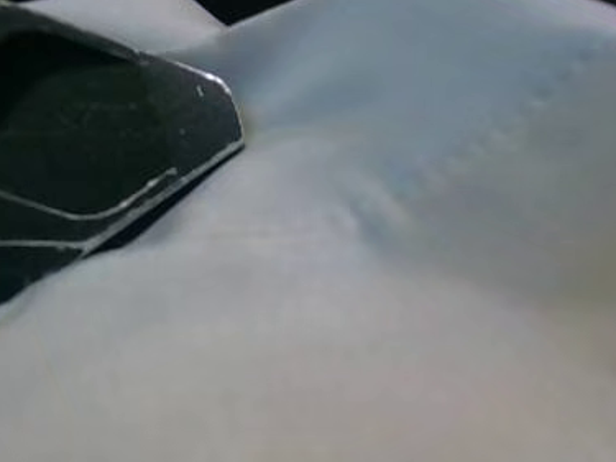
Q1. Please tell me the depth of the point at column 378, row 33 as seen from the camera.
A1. Maybe 8.3 centimeters.

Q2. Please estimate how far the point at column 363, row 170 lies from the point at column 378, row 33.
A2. That's roughly 2.2 centimeters.

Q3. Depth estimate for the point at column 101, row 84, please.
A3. Depth: 6.4 centimeters.

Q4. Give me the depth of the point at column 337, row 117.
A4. Around 7.8 centimeters.

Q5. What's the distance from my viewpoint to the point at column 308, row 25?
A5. Maybe 8.9 centimeters.

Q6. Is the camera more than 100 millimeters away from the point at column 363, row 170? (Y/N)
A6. N

